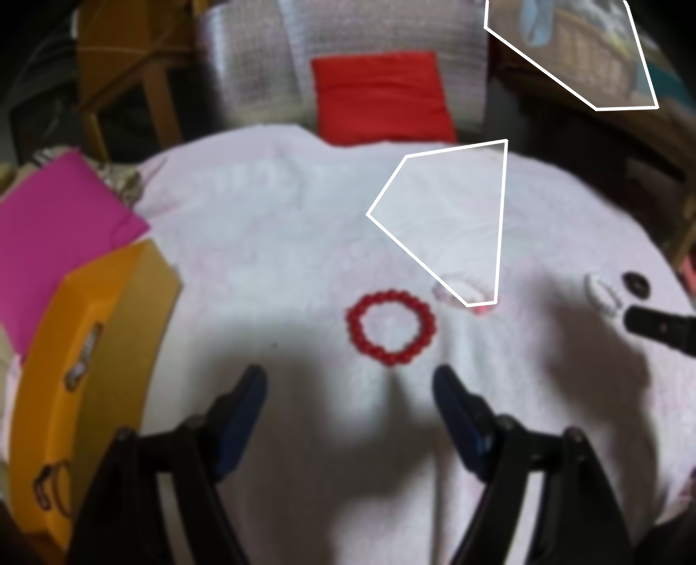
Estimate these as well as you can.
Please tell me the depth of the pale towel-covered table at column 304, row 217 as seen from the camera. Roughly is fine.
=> About 30 centimeters
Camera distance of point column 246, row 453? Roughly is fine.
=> About 13 centimeters
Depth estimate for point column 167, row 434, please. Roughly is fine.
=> About 7 centimeters
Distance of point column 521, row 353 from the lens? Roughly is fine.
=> About 16 centimeters
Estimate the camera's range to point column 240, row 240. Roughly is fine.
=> About 29 centimeters
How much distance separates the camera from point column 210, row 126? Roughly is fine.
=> About 76 centimeters
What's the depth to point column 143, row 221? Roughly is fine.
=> About 39 centimeters
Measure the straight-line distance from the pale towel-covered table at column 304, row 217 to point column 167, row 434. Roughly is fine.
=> About 28 centimeters
